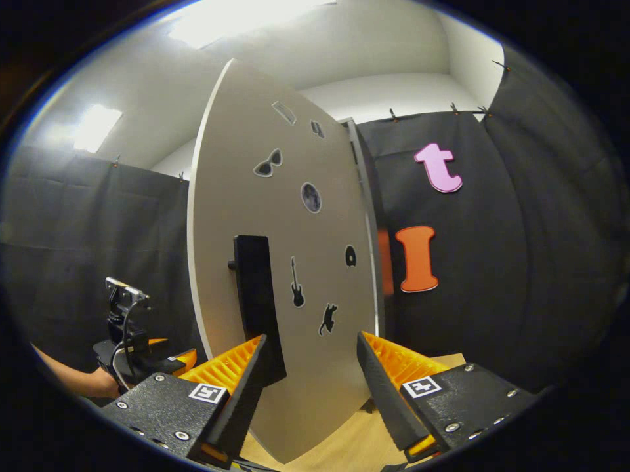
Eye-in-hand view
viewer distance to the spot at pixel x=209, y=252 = 0.13 metres
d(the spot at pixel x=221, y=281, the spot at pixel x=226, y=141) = 0.14 metres
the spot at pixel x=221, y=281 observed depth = 0.14 metres
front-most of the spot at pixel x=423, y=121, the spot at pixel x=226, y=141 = The spot at pixel x=226, y=141
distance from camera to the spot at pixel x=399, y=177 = 0.79 metres
